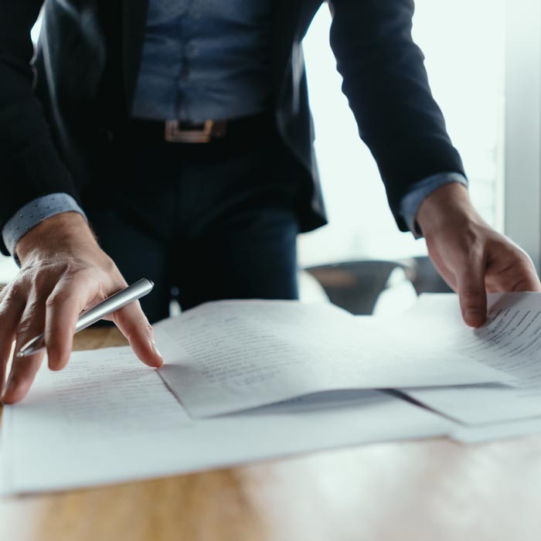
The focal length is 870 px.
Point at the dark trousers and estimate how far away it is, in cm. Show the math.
Position in the image: (200, 218)
Opposite edges: (84, 204), (297, 227)
Span in the image = √((297 − 84)² + (227 − 204)²) = 214 px
Real span ≈ 27.6 cm
Depth = focal length × real span / span in the image = 870 × 27.6 / 214 = 112.2 cm
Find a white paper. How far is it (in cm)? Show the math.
Position in the image: (291, 356)
Opposite edges: (161, 350), (508, 378)
Span in the image = √((508 − 161)² + (378 − 350)²) = 348 px
Real span ≈ 28.7 cm
Depth = focal length × real span / span in the image = 870 × 28.7 / 348 = 71.8 cm
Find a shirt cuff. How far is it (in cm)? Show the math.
Position in the image: (422, 195)
Opposite edges: (403, 218), (449, 172)
Span in the image = √((449 − 403)² + (218 − 172)²) = 65 px
Real span ≈ 7.1 cm
Depth = focal length × real span / span in the image = 870 × 7.1 / 65 = 95.0 cm
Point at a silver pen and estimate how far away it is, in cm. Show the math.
Position in the image: (95, 312)
Opposite edges: (16, 355), (152, 283)
Span in the image = √((152 − 16)² + (355 − 283)²) = 154 px
Real span ≈ 12.6 cm
Depth = focal length × real span / span in the image = 870 × 12.6 / 154 = 71.2 cm
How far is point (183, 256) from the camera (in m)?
1.143
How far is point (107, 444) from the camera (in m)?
0.583
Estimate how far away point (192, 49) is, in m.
1.046
